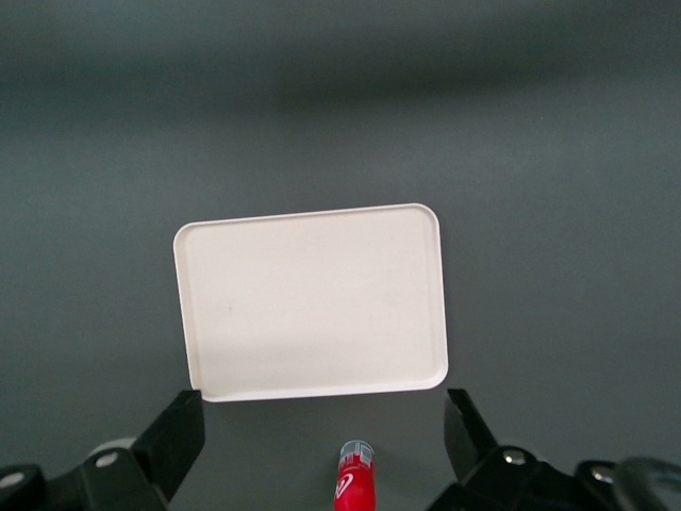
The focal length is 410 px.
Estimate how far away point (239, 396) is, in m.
0.61
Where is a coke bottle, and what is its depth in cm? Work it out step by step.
Position in the image: (354, 484)
Endpoints: (337, 475), (375, 475)
Apparent size = 375 − 337 = 38 px
Physical size ≈ 5.1 cm
Depth = focal length × physical size / apparent size = 410 × 5.1 / 38 = 55.0 cm
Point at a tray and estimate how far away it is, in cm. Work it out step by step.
Position in the image: (310, 302)
Endpoints: (182, 316), (444, 294)
Apparent size = √((444 − 182)² + (316 − 294)²) = 263 px
Physical size ≈ 38.6 cm
Depth = focal length × physical size / apparent size = 410 × 38.6 / 263 = 60.2 cm
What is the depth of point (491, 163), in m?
0.57
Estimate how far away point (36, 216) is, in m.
0.61
